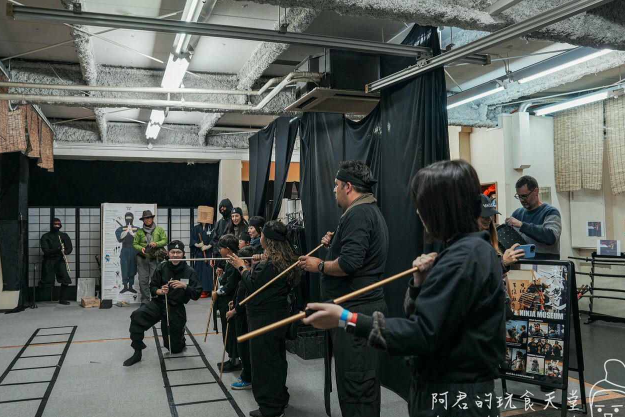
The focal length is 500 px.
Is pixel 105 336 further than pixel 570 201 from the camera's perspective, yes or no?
No

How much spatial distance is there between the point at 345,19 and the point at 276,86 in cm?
137

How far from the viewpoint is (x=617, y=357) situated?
5.04 meters

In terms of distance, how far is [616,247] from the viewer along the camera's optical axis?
6.75 meters

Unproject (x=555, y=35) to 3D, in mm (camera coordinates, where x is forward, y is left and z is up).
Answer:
(2940, -1420, 1014)

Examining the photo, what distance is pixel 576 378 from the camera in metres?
4.26

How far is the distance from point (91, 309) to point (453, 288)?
790 centimetres

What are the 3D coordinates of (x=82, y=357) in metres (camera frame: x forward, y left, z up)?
(4.96, 2.33, -1.51)

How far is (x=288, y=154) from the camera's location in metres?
5.77

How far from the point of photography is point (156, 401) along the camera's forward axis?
376 cm

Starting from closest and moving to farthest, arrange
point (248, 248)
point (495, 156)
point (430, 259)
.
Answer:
point (430, 259) < point (248, 248) < point (495, 156)

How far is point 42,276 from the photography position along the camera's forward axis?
8.65m

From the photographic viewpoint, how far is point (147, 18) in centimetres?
267

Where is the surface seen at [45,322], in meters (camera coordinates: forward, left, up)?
(6.78, 3.72, -1.58)

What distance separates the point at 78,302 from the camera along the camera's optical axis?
342 inches

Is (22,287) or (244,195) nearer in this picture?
(22,287)

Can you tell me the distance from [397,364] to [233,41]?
328 centimetres

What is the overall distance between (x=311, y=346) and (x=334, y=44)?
2.97 meters

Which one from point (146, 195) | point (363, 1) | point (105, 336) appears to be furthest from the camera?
point (146, 195)

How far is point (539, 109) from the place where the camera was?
23.1 feet

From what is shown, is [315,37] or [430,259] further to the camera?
[315,37]

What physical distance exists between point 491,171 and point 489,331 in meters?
6.53

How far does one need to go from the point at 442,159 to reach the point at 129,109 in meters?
5.31
